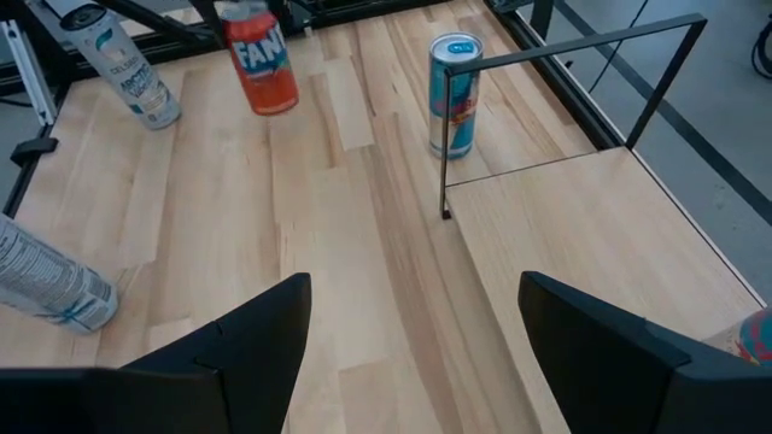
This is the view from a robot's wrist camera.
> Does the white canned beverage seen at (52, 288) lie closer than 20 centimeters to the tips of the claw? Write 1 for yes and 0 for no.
0
